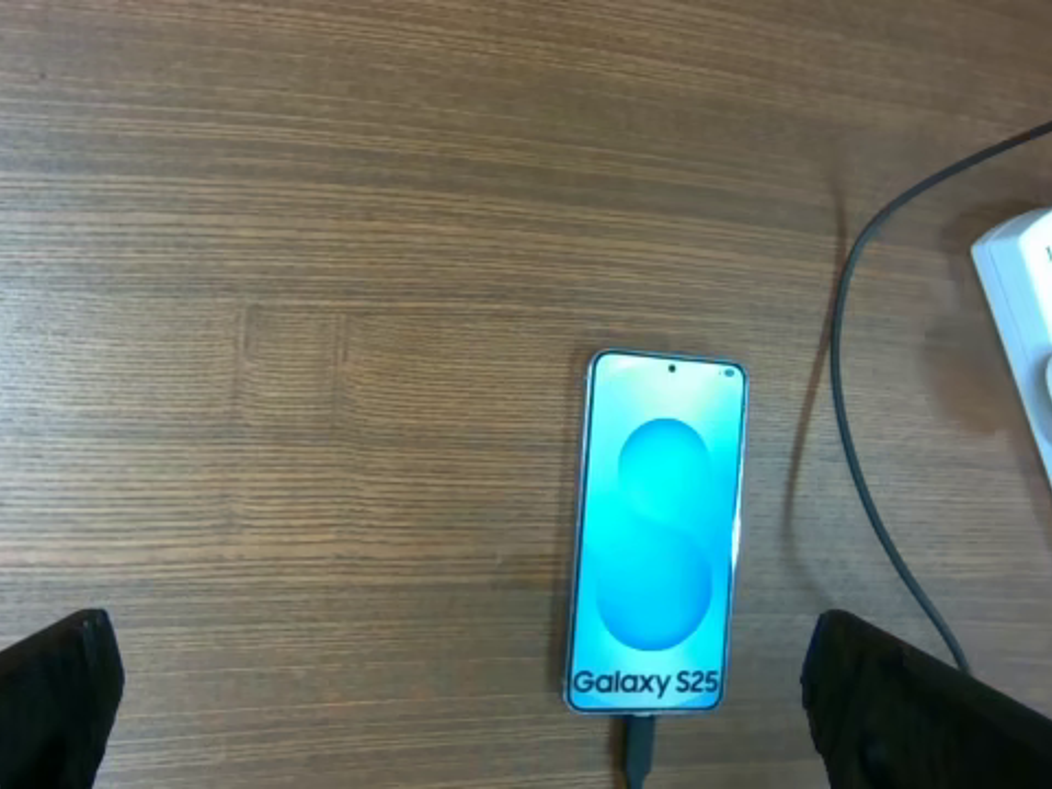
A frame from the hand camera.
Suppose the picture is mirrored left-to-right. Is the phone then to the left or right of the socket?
right
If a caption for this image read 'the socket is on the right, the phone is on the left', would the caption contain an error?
no
